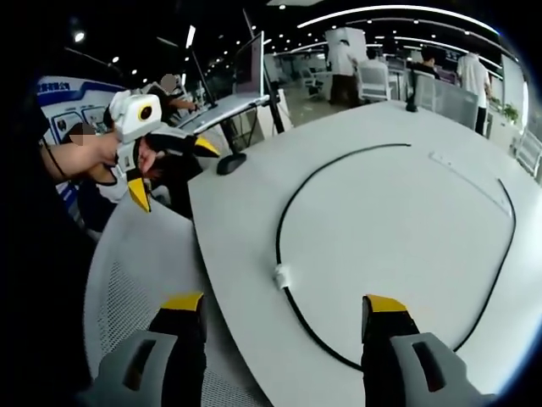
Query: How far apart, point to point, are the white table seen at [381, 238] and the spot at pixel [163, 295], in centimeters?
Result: 33.3 centimetres
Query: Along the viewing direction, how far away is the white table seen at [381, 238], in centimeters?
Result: 23.4 centimetres
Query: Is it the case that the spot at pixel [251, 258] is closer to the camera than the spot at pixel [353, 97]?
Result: yes
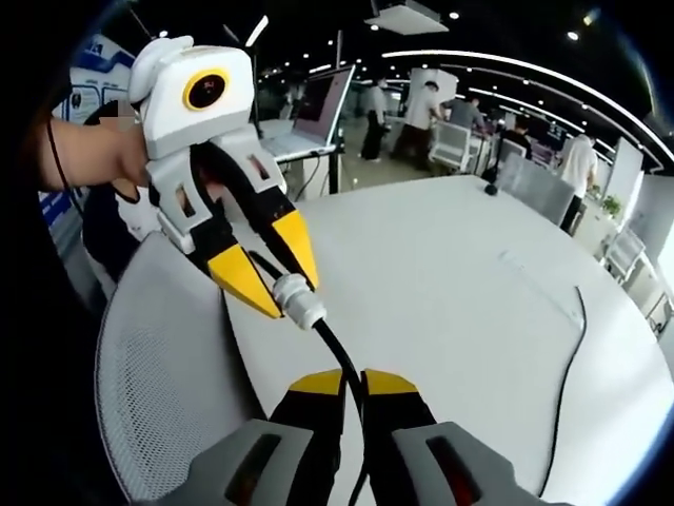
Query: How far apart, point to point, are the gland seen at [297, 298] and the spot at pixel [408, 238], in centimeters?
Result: 41.1 centimetres
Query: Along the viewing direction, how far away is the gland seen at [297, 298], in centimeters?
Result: 11.6 centimetres
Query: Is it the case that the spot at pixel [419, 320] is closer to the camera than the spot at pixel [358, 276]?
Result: yes
